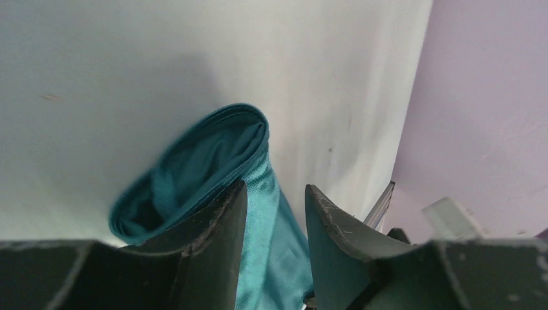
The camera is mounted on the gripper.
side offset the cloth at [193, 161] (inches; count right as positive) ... -1.6
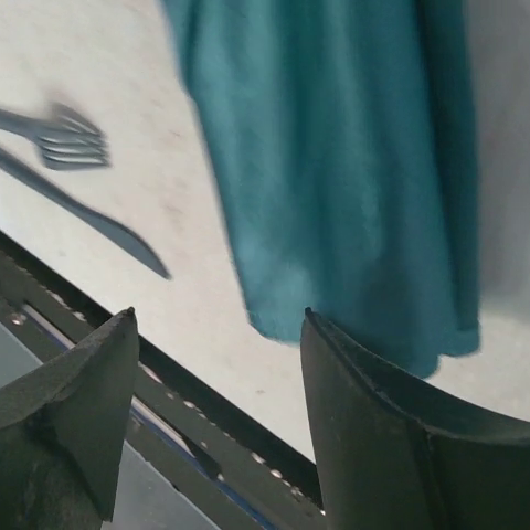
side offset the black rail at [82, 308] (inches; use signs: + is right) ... -4.0
